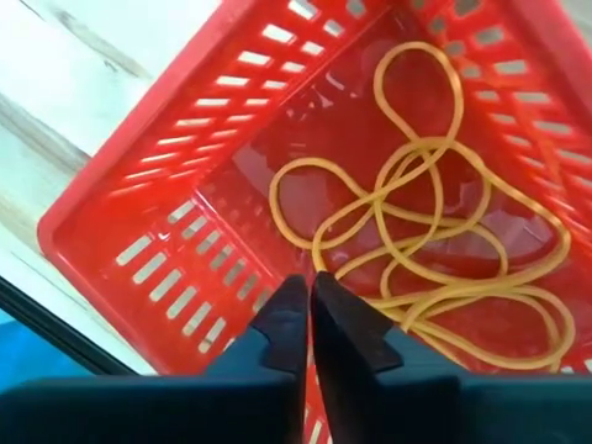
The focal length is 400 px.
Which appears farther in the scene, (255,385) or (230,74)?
(230,74)

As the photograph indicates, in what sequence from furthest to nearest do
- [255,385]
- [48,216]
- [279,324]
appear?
[48,216]
[279,324]
[255,385]

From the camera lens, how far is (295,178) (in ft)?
0.439

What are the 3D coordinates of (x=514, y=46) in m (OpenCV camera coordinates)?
(0.035, -0.028, 0.066)

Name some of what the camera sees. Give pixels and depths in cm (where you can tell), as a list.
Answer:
- yellow rubber bands (427, 246)
- red basket (180, 210): 13.5 cm

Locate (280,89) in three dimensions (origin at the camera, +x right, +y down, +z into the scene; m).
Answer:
(-0.005, -0.038, 0.115)

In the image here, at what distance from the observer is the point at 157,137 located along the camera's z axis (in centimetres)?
8.7

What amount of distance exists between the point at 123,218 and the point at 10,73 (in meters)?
0.088

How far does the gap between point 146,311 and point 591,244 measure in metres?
0.123

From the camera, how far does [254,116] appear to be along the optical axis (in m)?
0.120

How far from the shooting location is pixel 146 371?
0.196 meters

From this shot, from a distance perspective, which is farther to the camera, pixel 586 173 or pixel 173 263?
pixel 173 263

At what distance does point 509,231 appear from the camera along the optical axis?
0.124m

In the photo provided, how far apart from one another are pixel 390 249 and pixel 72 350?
0.570ft

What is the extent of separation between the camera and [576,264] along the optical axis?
123mm

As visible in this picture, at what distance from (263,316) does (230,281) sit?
2.48 inches

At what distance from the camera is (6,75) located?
0.479 ft

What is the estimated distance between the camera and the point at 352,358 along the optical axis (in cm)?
6.6
